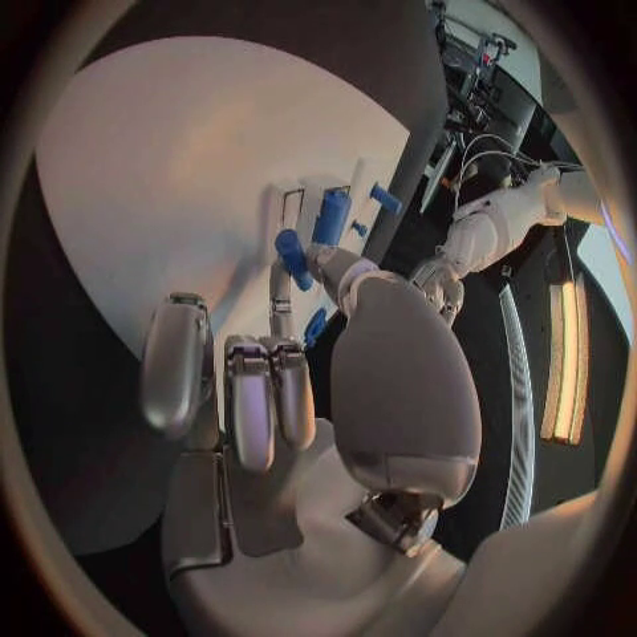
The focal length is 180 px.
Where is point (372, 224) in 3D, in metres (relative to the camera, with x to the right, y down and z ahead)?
(0.114, -0.145, 0.318)

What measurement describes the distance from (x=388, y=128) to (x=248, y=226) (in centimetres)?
19.5

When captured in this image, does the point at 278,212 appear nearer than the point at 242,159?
No

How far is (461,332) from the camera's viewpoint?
1.35 m

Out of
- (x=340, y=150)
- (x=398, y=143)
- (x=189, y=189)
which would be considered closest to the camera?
(x=189, y=189)

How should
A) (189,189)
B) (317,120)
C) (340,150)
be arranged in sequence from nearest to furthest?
(189,189)
(317,120)
(340,150)

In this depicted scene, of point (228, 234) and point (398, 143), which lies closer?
point (228, 234)

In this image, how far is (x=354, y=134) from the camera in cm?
12.9

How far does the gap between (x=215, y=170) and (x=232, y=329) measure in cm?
11.1

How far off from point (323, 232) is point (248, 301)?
0.264 ft

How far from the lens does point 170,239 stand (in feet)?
0.23

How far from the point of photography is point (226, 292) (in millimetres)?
125

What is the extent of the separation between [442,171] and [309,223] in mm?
1632

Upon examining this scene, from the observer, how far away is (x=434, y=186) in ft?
3.70

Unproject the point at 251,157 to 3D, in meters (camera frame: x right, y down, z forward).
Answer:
(-0.034, -0.071, 0.080)

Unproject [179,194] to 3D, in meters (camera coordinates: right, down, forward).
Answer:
(-0.062, -0.046, 0.062)

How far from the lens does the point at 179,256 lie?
79mm

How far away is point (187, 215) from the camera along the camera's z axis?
7.1 cm

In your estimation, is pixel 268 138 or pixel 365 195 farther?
pixel 365 195

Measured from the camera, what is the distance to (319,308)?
338mm

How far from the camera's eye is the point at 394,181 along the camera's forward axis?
281 millimetres

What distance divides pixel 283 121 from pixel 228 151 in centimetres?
3.6

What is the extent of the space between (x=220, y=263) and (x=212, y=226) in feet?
0.08
